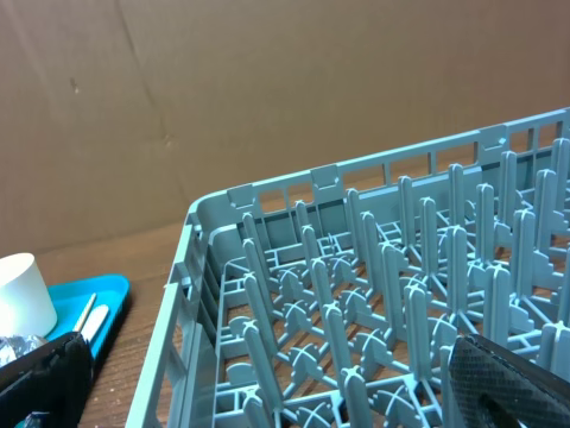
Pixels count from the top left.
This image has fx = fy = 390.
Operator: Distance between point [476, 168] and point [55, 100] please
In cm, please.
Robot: 56.8cm
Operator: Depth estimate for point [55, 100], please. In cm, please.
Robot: 54.5cm
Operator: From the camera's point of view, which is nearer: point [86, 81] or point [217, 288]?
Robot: point [217, 288]
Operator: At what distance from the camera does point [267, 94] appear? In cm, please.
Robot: 56.2cm
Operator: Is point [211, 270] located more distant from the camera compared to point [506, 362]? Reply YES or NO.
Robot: YES
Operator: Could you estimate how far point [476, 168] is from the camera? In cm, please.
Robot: 42.4cm
